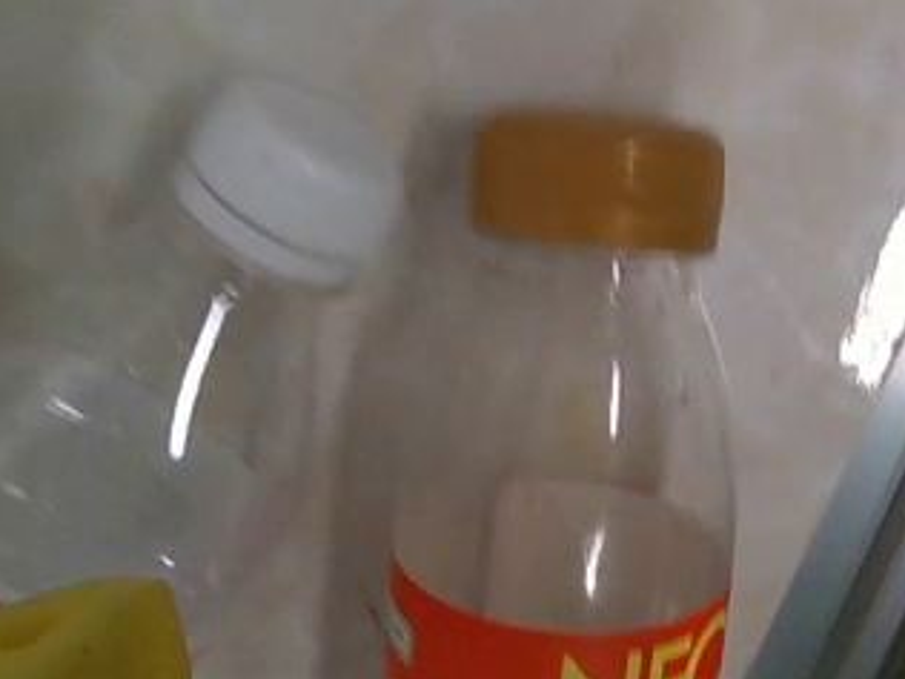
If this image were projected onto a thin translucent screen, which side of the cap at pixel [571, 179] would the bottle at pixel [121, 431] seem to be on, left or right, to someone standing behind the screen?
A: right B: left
A
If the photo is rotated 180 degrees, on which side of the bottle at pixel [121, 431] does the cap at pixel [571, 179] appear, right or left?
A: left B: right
A
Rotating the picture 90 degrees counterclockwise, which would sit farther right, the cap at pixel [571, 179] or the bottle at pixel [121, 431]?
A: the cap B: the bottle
B
